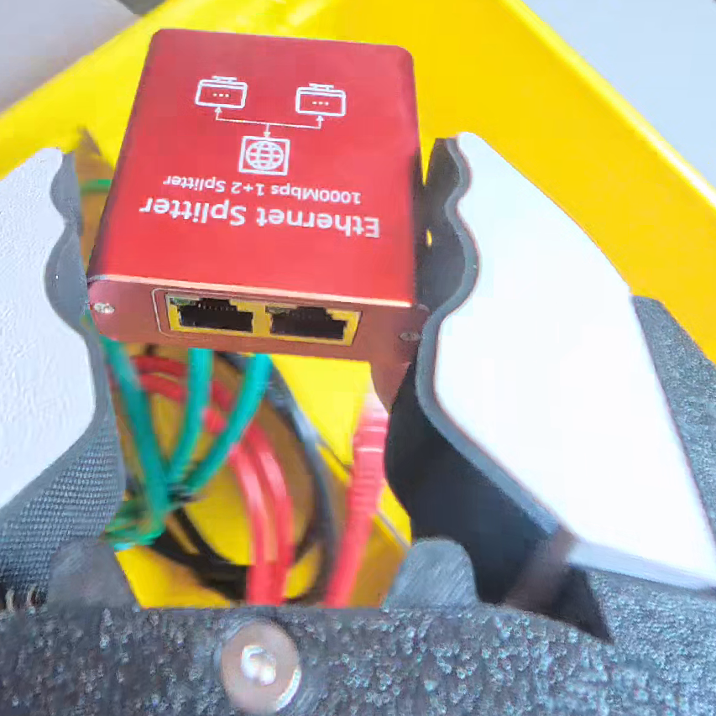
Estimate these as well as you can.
Query: How far is the red switch seen at (262, 172) from where the picture was taken?
Result: 4.6 inches.
Query: Determine the additional camera distance of point (549, 120) over point (188, 229).
Result: 5.5 inches.
Query: Checking: how far is point (491, 17) from my camera right now?
Result: 9.1 inches.
Query: the camera and point (447, 161) more than 10 inches apart?
Result: No.
Query: Give me the range from the camera to point (74, 286).
Result: 3.7 inches.
Query: From where this photo was taken, how far away is point (5, 398)?
Result: 2.9 inches.
Query: For this image, is point (412, 472) less than 4 inches away from the camera?
Result: Yes.
Query: Estimate how far point (491, 17) lies from the red switch seen at (262, 172) in the physical scene.
Result: 6.3 inches.
